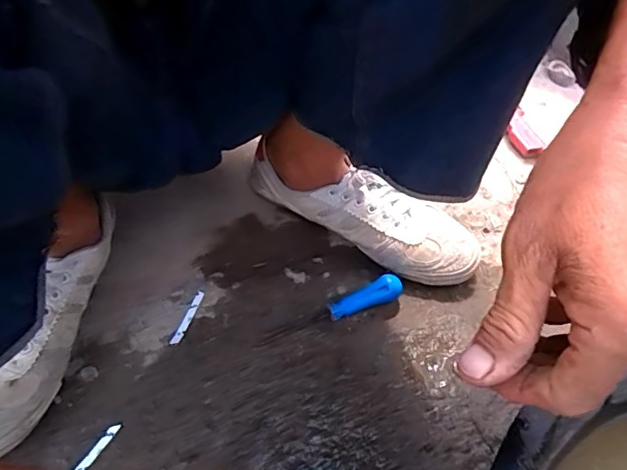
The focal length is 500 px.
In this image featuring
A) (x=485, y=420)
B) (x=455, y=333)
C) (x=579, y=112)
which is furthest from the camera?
(x=455, y=333)

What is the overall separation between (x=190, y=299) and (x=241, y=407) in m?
0.12

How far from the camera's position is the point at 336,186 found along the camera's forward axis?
1.612 ft

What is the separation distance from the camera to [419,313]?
0.49 meters

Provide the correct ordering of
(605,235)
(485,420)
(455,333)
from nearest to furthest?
(605,235)
(485,420)
(455,333)

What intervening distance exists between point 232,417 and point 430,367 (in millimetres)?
182

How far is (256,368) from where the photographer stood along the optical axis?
0.46 m

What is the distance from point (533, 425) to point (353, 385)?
18.4cm

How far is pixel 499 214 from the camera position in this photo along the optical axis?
592mm

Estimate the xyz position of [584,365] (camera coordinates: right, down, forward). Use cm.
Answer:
(10.3, 5.0, 18.4)

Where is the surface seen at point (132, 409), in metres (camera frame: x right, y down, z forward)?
(-0.149, 0.145, 0.421)

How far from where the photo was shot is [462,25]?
233mm

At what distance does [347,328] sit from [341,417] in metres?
0.08

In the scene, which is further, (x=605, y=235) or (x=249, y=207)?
(x=249, y=207)

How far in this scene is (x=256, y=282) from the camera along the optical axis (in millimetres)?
504

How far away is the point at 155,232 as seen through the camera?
1.767 ft

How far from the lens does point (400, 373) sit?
1.496 ft

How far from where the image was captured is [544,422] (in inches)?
11.53

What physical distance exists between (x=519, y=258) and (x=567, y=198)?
0.03 metres

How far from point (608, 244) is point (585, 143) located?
42 mm

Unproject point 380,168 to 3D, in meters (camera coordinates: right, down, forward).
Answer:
(0.052, -0.051, 0.383)

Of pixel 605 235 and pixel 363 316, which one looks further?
pixel 363 316

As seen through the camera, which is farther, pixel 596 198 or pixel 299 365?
pixel 299 365
